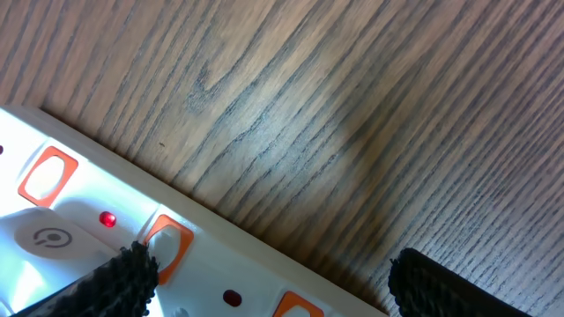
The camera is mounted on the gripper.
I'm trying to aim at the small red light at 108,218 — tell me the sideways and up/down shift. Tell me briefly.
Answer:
63 mm left and 7 mm up, then it's aligned.
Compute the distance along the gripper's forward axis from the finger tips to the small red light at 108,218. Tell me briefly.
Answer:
About 14 mm along the axis.
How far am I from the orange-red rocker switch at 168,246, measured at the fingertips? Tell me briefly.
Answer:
41 mm in a straight line.
